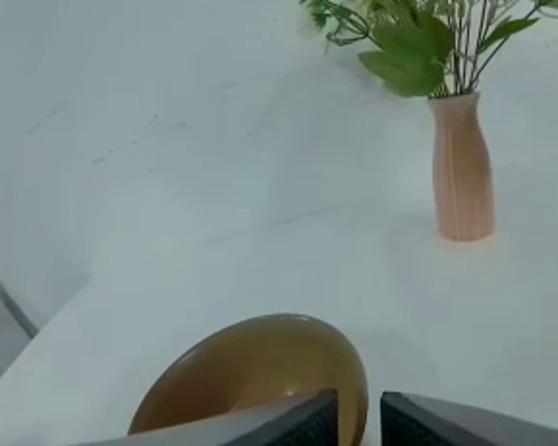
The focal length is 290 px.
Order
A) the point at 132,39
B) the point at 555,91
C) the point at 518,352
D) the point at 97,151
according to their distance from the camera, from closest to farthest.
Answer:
the point at 518,352 < the point at 555,91 < the point at 132,39 < the point at 97,151

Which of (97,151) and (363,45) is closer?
(363,45)

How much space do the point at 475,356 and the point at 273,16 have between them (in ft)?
1.397

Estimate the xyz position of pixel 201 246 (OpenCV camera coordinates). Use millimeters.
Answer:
(-128, 37, 492)

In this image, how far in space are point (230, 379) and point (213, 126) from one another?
358 mm

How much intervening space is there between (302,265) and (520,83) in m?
0.383

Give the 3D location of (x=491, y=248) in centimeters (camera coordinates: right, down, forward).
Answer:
(18.8, 1.9, 21.5)

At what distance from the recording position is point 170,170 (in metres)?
0.465

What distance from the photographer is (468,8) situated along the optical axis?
15.7 centimetres

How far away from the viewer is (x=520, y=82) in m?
0.294

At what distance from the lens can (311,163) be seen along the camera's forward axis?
413mm

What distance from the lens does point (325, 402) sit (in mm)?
91

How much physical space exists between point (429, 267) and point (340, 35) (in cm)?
24.2

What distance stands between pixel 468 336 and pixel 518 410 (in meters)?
0.059

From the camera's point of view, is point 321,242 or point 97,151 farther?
point 97,151

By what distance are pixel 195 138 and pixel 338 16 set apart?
26.1 cm

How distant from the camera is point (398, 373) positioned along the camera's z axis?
0.150 meters

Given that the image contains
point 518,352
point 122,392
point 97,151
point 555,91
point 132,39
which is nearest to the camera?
point 518,352

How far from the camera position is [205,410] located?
14.5cm

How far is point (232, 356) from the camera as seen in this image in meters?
0.153

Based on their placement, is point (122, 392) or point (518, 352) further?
point (122, 392)

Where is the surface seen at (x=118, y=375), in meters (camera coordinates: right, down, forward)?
(-0.161, 0.140, 0.257)

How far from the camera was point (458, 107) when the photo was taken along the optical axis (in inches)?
7.86
